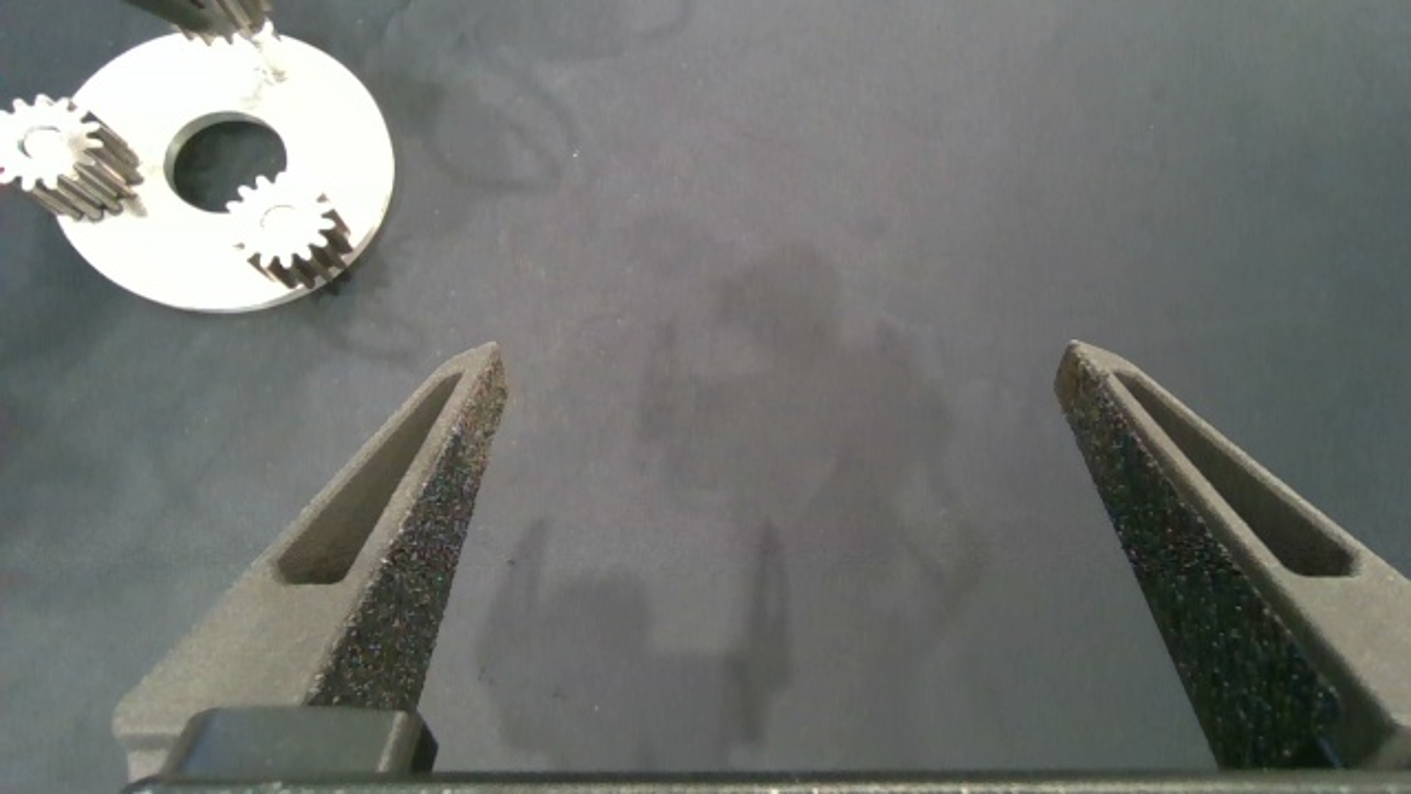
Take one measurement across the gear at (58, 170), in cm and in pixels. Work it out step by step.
True size ≈ 4.0 cm
Edge pixels: (41, 203), (88, 116)
Apparent size = √((88 - 41)² + (203 - 116)²) = 99 px
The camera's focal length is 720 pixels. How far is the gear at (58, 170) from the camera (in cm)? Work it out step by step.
Depth = focal length × true size / apparent size = 720 × 4.0 / 99 = 29.1 cm
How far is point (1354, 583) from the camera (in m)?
0.075
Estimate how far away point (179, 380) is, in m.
0.300
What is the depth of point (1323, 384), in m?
0.389
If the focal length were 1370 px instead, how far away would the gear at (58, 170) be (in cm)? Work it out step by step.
Depth = focal length × true size / apparent size = 1370 × 4.0 / 99 = 55.4 cm
